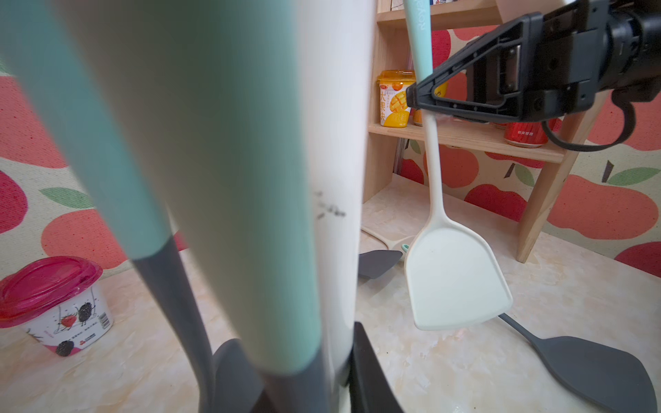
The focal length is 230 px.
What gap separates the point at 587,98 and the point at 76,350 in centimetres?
59.8

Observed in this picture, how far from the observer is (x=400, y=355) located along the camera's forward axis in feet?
1.056

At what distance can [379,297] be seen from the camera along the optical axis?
40.4cm

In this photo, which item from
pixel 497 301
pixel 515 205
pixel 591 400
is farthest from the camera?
pixel 515 205

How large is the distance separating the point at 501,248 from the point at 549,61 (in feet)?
1.561

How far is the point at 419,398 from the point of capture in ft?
0.919

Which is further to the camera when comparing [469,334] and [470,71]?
[469,334]

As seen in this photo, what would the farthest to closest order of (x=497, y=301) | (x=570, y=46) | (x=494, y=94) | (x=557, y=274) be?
(x=557, y=274) → (x=497, y=301) → (x=494, y=94) → (x=570, y=46)

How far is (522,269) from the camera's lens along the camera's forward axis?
1.502ft

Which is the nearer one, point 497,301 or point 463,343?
point 497,301

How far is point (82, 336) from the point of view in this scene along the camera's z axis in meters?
0.324

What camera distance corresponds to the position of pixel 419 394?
28.3 cm

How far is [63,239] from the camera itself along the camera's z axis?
403 mm

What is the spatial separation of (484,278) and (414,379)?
15.9 centimetres

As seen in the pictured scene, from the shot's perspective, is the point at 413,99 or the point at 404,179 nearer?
the point at 413,99

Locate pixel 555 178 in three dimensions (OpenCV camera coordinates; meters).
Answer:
(0.392, -0.037, 0.393)

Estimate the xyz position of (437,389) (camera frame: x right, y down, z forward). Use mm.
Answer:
(139, 219, 287)

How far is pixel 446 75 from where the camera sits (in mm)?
167

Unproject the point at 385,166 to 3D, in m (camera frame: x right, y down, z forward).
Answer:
(0.190, -0.107, 0.736)

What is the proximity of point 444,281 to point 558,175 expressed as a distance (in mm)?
328

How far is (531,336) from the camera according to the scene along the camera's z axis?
0.333 m

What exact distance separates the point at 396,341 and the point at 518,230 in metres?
0.455

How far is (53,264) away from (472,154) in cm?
93.0
